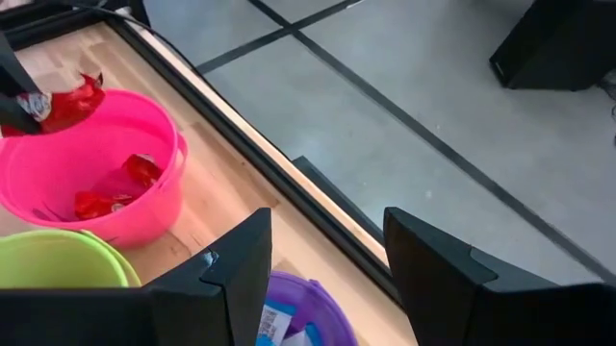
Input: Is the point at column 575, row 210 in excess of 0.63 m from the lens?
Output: yes
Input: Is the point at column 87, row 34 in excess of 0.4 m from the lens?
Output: yes
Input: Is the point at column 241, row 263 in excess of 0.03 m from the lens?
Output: yes
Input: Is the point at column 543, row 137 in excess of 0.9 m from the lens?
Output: yes
